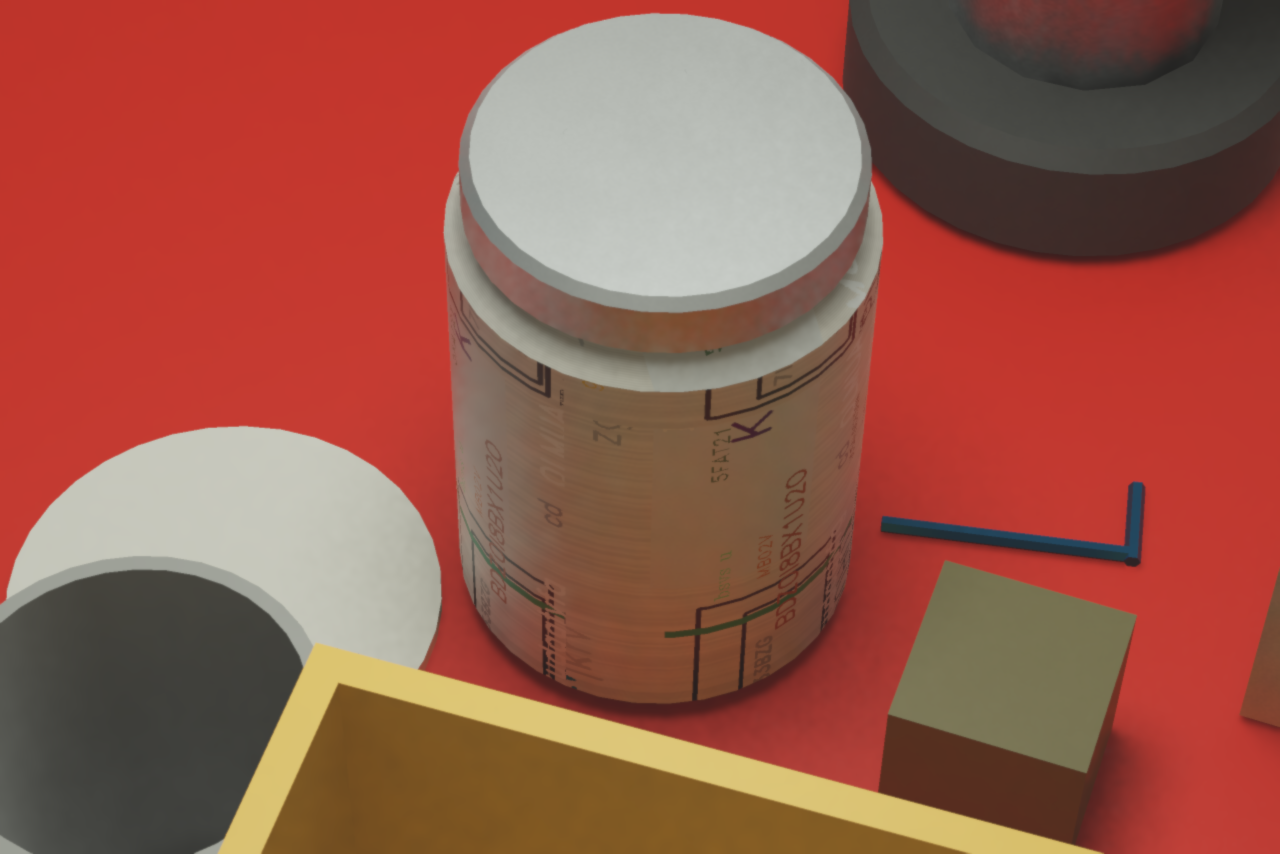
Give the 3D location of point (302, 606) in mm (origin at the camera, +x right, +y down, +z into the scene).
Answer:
(-71, 38, 679)

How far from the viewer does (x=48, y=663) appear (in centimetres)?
58.6

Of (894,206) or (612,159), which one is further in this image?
(894,206)

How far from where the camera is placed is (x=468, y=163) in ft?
1.949

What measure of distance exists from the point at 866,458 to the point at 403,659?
11.4 cm

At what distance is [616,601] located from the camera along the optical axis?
63.7 centimetres

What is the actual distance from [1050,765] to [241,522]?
0.185m

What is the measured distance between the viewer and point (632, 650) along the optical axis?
0.649 metres

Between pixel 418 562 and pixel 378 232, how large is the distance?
9.9cm

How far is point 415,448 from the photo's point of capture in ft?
2.335

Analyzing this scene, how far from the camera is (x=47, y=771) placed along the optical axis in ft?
1.972

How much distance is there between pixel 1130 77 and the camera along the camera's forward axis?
734 mm

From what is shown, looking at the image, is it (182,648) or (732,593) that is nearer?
(182,648)

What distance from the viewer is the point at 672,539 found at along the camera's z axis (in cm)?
62.0

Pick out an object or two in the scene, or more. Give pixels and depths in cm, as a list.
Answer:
- jar (660, 353): 58.5 cm

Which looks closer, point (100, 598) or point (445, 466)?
point (100, 598)

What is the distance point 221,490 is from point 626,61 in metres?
0.149

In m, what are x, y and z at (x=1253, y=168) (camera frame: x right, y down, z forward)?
(0.141, -0.059, 0.745)
